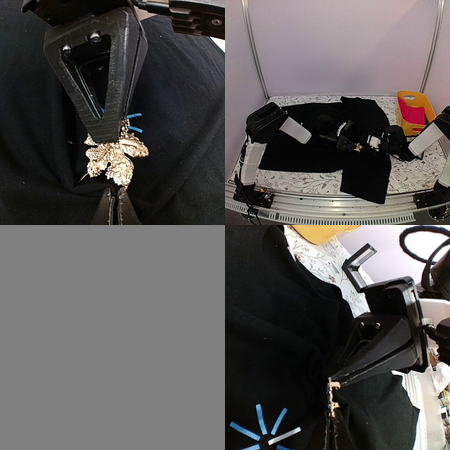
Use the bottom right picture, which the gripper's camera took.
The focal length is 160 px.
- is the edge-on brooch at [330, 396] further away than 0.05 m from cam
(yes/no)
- yes
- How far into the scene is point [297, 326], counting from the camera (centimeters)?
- 14.2 cm
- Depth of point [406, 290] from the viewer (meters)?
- 0.118 m
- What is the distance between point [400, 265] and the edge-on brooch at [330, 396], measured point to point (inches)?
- 22.1 in
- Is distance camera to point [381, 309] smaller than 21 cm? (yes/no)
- yes
